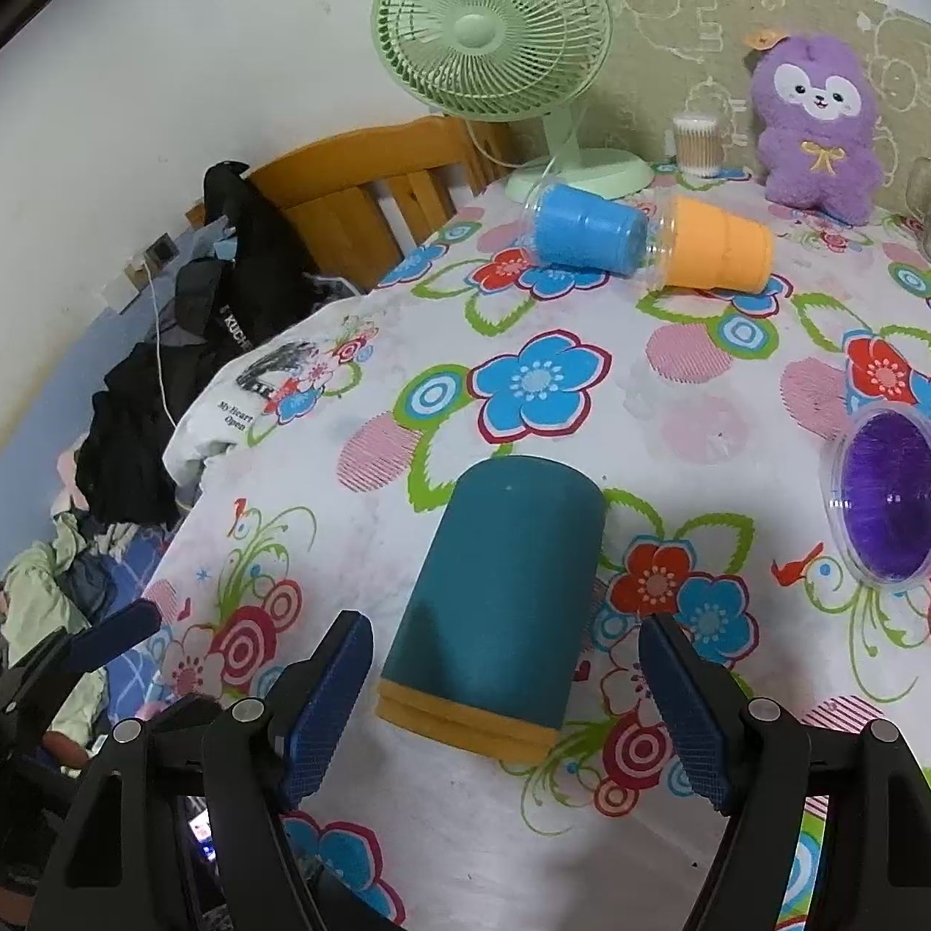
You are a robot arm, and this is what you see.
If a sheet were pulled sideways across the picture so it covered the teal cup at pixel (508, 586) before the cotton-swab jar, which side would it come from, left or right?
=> Left.
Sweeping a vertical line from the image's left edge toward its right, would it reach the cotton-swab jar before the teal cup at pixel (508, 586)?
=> No.
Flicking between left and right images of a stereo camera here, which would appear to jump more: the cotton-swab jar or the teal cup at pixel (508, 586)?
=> The teal cup.
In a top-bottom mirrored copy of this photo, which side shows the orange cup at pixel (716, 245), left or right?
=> Right.
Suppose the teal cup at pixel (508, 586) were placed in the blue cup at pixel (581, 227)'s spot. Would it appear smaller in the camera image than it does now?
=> Yes.
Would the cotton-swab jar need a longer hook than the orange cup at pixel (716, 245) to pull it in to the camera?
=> Yes.
